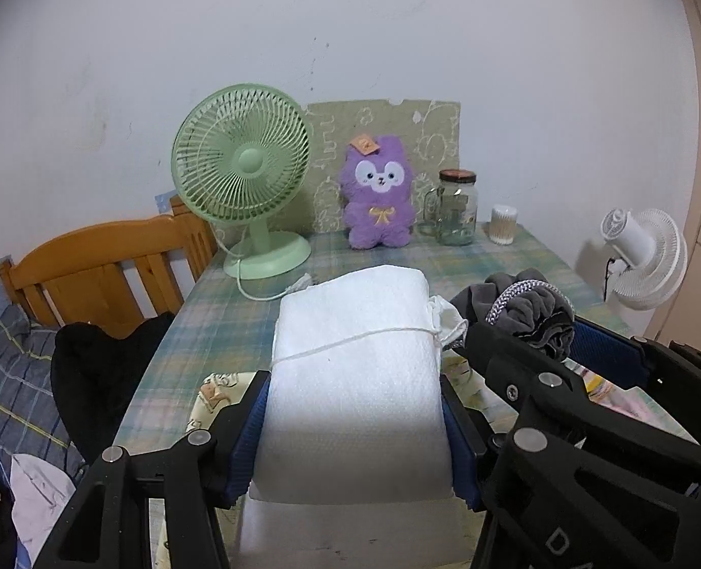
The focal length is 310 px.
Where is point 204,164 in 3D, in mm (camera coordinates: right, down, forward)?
(-202, -168, 379)

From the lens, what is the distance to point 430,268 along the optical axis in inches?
20.53

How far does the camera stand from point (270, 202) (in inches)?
18.21

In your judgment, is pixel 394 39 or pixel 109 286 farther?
pixel 109 286

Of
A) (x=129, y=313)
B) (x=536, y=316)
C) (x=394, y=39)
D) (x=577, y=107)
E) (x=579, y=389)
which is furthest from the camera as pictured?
(x=129, y=313)

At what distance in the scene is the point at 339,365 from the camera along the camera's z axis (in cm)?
10.1

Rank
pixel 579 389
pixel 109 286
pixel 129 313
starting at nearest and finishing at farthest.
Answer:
pixel 579 389 → pixel 109 286 → pixel 129 313

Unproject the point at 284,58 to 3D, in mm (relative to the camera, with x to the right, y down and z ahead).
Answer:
(-127, -446, 484)

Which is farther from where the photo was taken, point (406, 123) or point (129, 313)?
point (129, 313)

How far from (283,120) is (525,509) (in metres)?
0.478

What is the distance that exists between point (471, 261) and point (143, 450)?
568 millimetres

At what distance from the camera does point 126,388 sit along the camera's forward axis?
1.959ft

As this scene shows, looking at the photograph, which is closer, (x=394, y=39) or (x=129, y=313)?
(x=394, y=39)

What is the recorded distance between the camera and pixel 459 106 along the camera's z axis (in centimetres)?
55.5

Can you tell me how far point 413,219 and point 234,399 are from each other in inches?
18.96

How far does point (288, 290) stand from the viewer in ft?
1.540

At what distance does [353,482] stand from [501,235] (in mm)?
612

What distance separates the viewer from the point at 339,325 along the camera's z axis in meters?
0.110

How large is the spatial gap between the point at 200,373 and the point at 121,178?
550 mm

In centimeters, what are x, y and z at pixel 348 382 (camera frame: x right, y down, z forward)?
(-0.1, 3.1, 9.6)

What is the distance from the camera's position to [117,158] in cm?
53.3

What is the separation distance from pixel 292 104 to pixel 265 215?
18.2 centimetres

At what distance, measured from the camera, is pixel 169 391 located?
317mm
